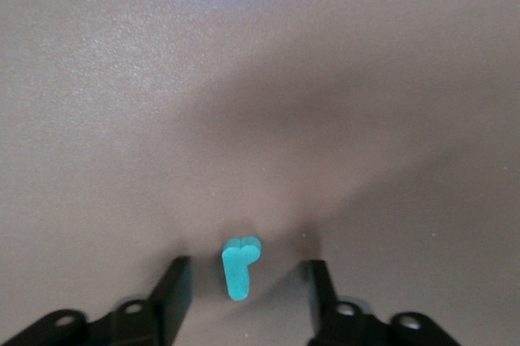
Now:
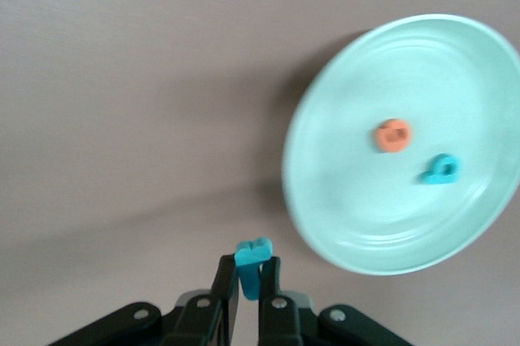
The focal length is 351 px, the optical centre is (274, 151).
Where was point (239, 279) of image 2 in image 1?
on the gripper
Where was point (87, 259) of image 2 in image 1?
[413, 94]
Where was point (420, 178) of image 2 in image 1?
out of view
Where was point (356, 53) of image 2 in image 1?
out of view
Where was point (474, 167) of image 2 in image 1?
out of view
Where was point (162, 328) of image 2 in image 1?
on the gripper
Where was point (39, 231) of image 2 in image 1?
[331, 56]
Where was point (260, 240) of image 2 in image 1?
moved
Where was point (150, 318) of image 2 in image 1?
on the gripper
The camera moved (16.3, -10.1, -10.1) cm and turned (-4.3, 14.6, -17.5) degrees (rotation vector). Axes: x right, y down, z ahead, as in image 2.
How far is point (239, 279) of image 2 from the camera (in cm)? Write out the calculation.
Same point in image 1: it moves with the camera, so can't triangulate
Estimated depth: about 14.8 cm
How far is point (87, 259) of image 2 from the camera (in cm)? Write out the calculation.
Same point in image 1: (413, 94)
Lens distortion: small
With the camera's turn undone = (413, 94) rotated by (4.3, -14.6, 17.5) degrees = (333, 101)
Disparity in x = 333 - 87 = 246 px
Pixels from centre = 333 - 274 = 59 px
Depth = (focal length * move right - pixels from centre * move ahead) / disparity = (351 * 16.3 - 59 * (-10.1)) / 246 = (5721.3 - (-595.9)) / 246 = 6317.2 / 246 = 25.7 cm
